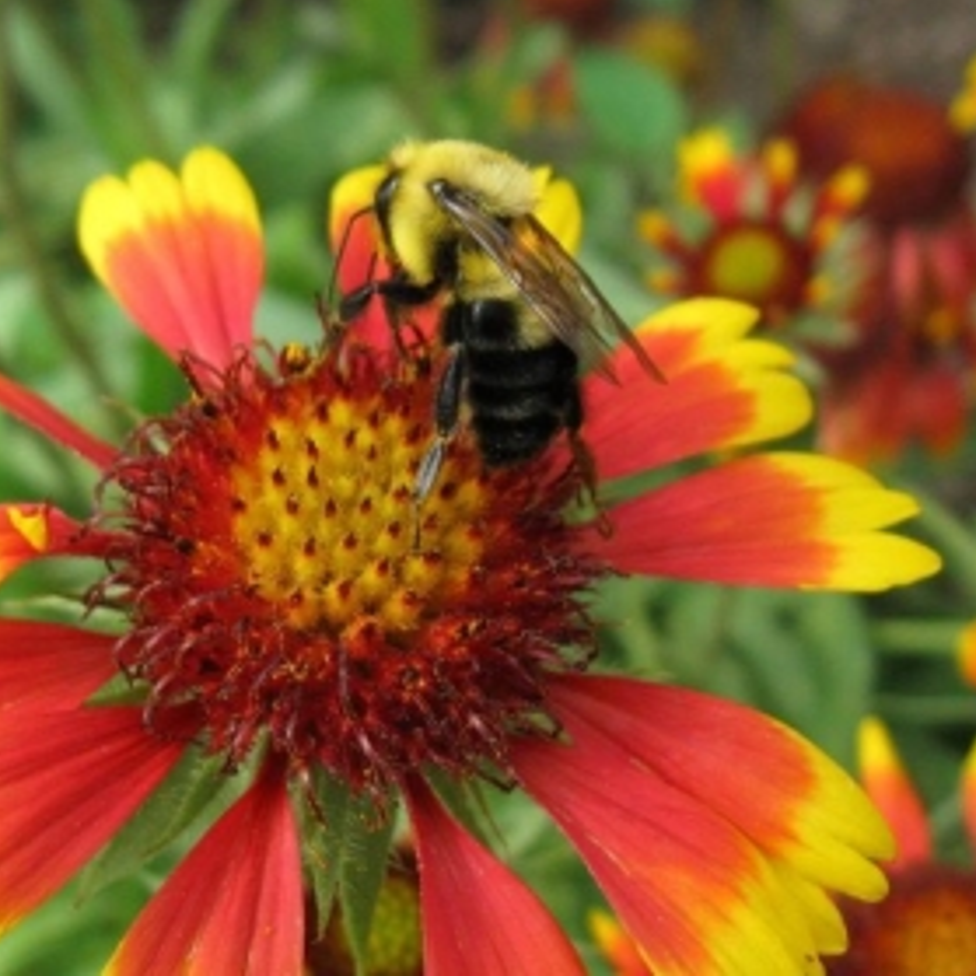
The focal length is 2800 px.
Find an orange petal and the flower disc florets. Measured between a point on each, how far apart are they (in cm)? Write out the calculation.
Orange petal: at (704, 823), depth ~ 13.5 cm
Flower disc florets: at (341, 575), depth ~ 14.2 cm
Difference in the image plane ~ 2.1 cm
Depth difference = 14.2 - 13.5 = 0.7 cm
Distance = sqrt(difference in the image plane**2 + depth difference**2) = sqrt(2.1**2 + 0.7**2) = 2.2 cm
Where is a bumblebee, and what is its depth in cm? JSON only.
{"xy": [491, 302], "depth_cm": 14.8}
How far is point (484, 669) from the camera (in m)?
0.14
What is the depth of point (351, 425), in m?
0.15
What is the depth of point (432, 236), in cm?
14.8
